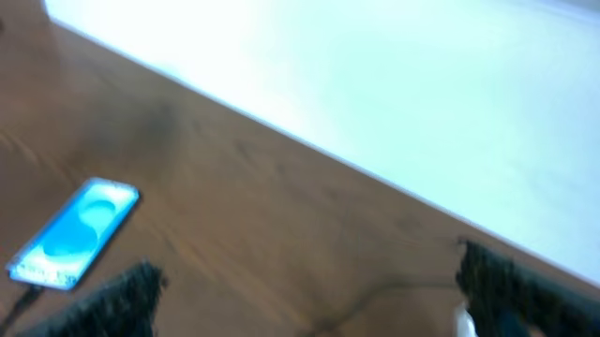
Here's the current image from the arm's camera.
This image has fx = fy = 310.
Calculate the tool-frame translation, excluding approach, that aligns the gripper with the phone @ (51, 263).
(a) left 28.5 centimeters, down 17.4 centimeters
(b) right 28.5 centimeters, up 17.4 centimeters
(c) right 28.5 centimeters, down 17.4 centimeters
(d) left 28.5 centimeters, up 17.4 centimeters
a
